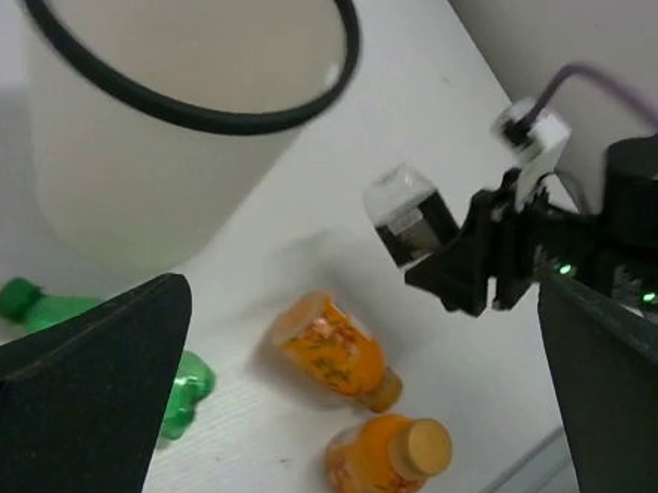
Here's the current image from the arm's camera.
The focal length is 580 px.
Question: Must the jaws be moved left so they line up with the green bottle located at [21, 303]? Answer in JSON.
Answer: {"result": true}

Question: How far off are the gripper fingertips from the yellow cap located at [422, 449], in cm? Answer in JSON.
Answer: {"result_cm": 29.6}

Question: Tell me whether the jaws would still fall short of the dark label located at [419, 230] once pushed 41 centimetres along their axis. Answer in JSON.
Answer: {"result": false}

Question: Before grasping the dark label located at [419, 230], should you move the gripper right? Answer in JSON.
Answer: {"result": true}

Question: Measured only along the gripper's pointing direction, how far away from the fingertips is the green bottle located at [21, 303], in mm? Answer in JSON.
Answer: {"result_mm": 126}

